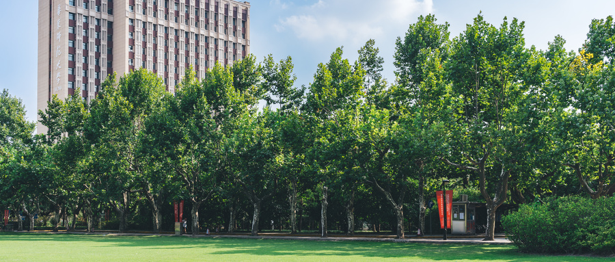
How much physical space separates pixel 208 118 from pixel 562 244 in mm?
29569

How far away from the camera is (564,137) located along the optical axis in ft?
83.8

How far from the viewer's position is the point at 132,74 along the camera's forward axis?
161 ft

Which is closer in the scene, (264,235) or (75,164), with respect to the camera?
(264,235)

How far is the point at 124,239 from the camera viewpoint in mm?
37781

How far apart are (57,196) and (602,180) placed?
53723 millimetres

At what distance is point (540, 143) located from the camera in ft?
92.4

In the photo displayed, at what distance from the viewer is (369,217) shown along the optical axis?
48.0m

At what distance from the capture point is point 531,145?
92.9 feet

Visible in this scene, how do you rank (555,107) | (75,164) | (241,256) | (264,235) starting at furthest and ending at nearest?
(75,164) > (264,235) > (555,107) > (241,256)

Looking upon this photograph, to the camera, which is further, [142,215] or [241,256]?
[142,215]

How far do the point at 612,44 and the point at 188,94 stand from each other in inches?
1222

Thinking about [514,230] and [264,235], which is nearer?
[514,230]

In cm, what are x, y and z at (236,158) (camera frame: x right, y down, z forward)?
(-564, 216, 4172)

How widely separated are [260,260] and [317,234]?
26.0 m

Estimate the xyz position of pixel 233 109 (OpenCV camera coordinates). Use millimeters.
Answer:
(-6225, -1778, 44375)

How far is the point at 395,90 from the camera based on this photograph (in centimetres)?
3894

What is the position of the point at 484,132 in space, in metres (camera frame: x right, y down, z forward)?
(10.33, 0.08, 30.80)

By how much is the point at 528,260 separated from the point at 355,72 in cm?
2105

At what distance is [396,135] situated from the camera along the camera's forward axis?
33.2 metres

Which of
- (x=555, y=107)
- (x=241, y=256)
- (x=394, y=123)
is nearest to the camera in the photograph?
(x=241, y=256)

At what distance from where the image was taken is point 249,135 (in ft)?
133

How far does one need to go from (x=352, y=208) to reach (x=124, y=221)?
26.1 meters
